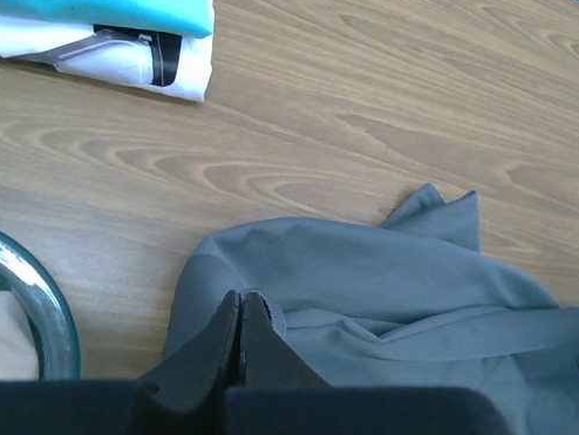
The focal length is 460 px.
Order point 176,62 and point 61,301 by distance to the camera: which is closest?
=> point 61,301
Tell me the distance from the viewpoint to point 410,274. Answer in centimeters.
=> 36.3
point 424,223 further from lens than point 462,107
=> no
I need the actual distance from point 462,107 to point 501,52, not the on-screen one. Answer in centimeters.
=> 8.9
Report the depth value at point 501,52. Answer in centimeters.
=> 49.1
